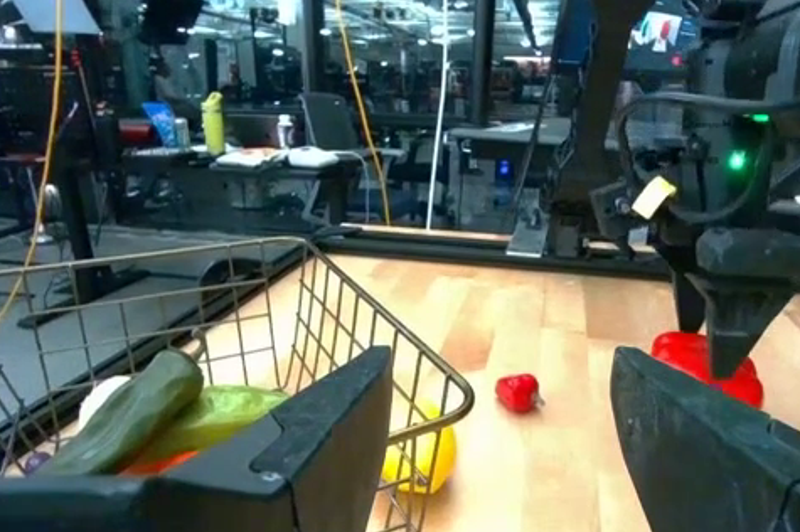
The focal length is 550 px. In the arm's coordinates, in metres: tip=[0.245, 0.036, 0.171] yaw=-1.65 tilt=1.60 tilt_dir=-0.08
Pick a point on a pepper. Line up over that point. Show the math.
Pepper: pixel (694, 357)
Where the gripper would land: below the image
Offset right in the image ≈ 0.146 m
Offset up in the image ≈ 0.220 m
Image right, in the arm's axes = (cos(yaw), sin(yaw)) = (cos(-1.65), sin(-1.65)) = (-0.079, -0.997)
Image up, in the arm's axes = (-sin(yaw), cos(yaw)) = (0.997, -0.079)
Move = offset right × image right + offset up × image up = 0.146 × (-0.079, -0.997) + 0.220 × (0.997, -0.079) = (0.208, -0.163) m
Target = tip + move = (0.245, 0.036) + (0.208, -0.163) = (0.453, -0.127) m
Distance to move = √(0.208² + (-0.163)²) = 0.264 m
Lined up already (within 0.02 m)? 0.264 ≥ 0.02, so no
